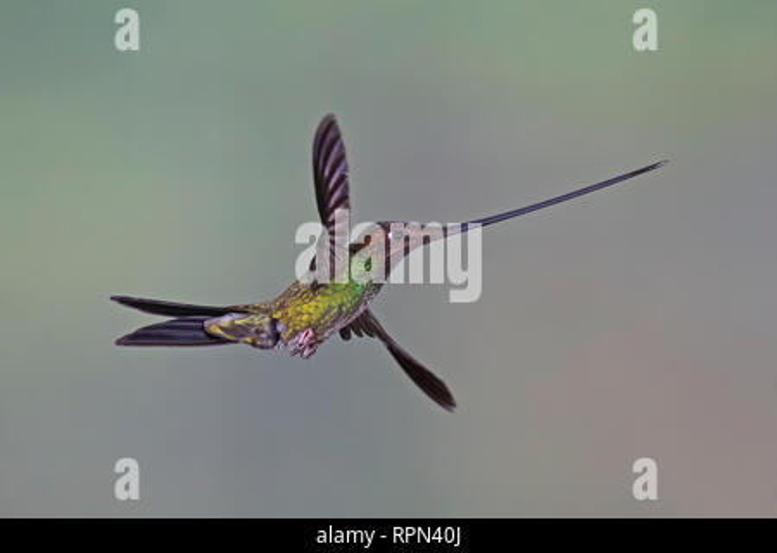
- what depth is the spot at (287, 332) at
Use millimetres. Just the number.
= 534
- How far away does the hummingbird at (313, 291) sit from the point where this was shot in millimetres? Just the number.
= 546
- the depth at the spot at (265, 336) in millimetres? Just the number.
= 520
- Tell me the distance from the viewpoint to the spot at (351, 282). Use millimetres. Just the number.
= 538
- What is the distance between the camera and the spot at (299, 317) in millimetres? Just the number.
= 542
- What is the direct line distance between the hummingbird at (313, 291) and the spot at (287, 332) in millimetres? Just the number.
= 22
